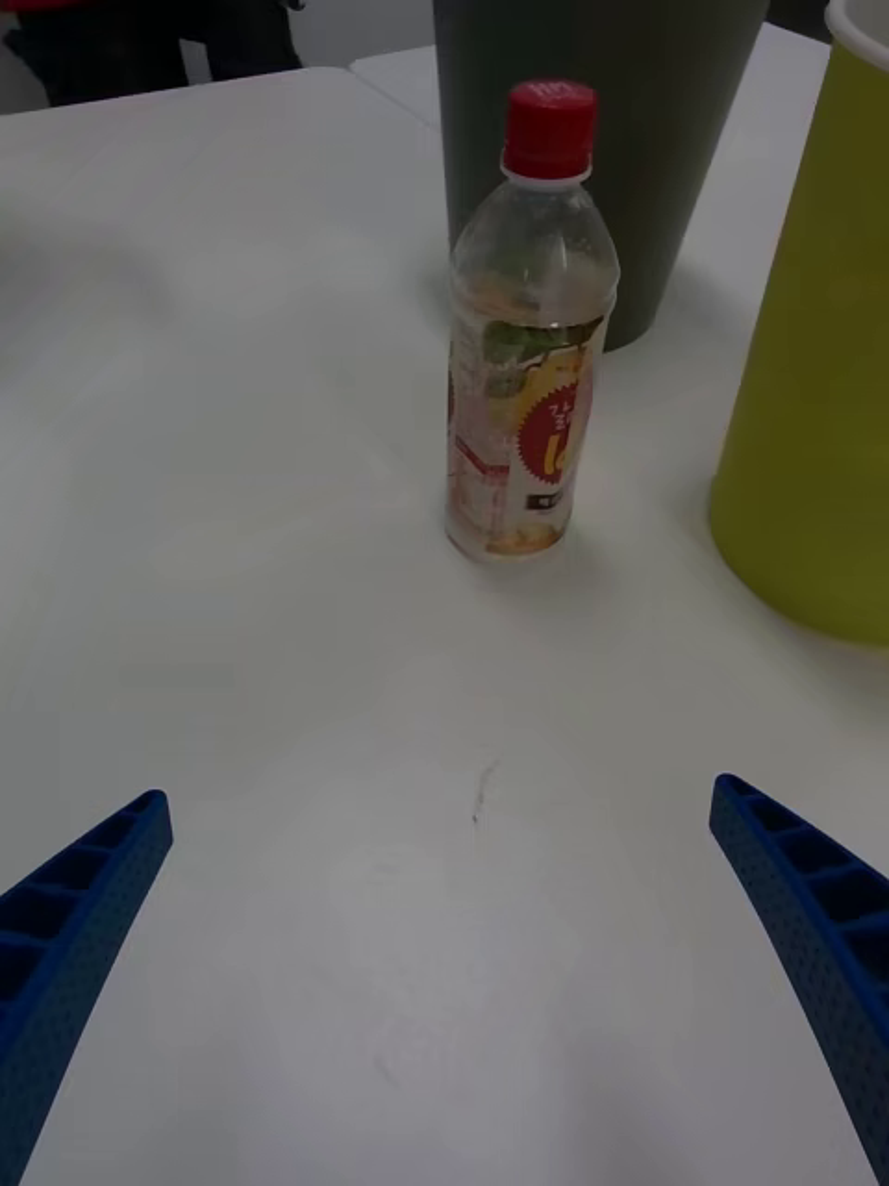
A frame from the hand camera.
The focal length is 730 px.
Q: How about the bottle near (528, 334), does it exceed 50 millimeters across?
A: Yes.
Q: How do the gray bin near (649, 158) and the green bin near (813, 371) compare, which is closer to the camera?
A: green bin
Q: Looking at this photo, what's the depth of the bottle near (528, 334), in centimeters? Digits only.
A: 28.1
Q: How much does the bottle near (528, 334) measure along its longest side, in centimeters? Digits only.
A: 20.1
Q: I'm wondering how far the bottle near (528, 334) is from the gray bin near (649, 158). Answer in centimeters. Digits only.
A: 20.8
